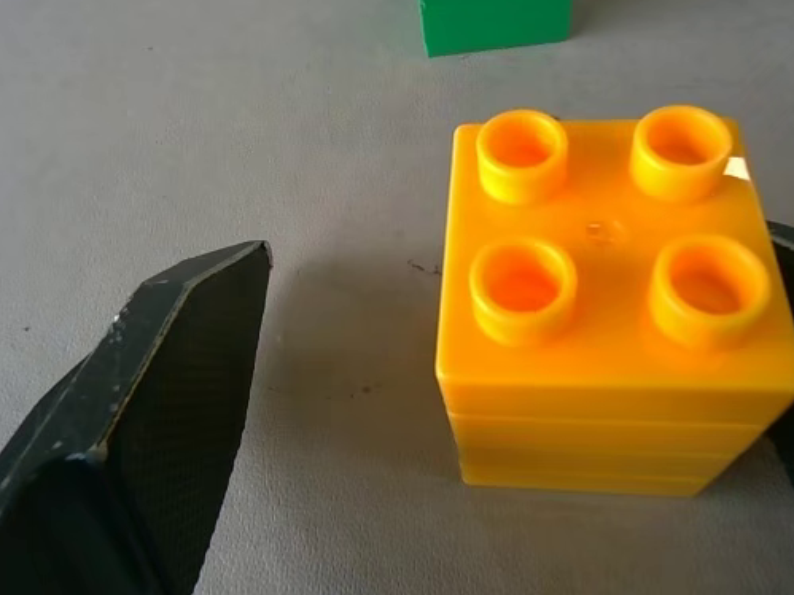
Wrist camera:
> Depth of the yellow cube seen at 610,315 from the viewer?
about 0.064 meters
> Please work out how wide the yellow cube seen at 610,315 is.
about 0.035 meters
